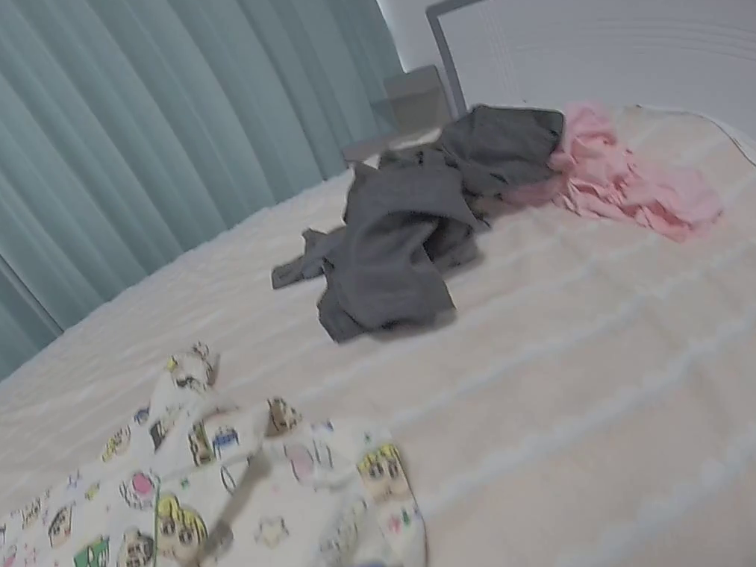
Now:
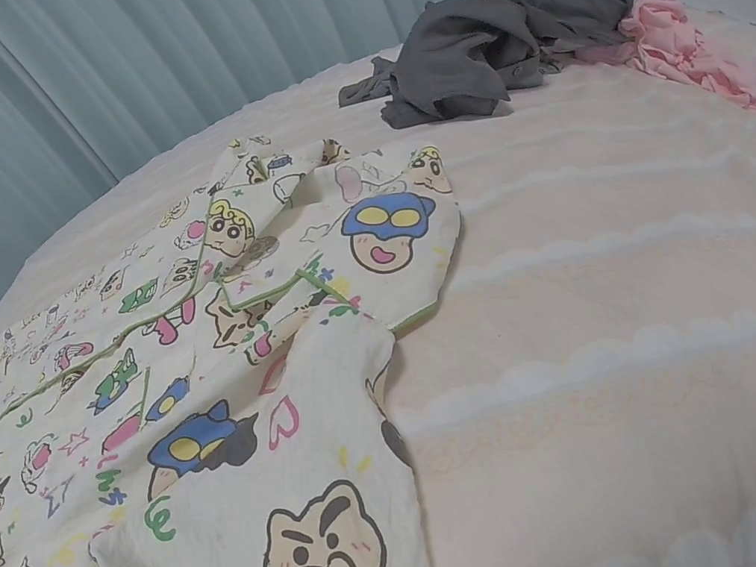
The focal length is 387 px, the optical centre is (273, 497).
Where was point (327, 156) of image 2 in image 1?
[275, 419]
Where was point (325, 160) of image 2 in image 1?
[272, 426]
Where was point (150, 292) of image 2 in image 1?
[102, 560]
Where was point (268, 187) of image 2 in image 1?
[215, 473]
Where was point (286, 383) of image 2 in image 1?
out of view
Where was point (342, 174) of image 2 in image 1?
[292, 452]
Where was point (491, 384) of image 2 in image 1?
out of view
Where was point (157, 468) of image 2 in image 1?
out of view
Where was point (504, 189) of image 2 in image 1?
[464, 479]
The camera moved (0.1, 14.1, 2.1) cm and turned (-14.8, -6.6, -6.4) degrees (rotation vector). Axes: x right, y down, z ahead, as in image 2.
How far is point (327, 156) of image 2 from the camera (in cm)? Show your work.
Same point in image 1: (275, 419)
Lens distortion: too large to triangulate
Depth by eye ≈ 24.0 cm
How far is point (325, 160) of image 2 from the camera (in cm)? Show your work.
Same point in image 1: (272, 426)
Lens distortion: too large to triangulate
Depth by eye ≈ 24.0 cm
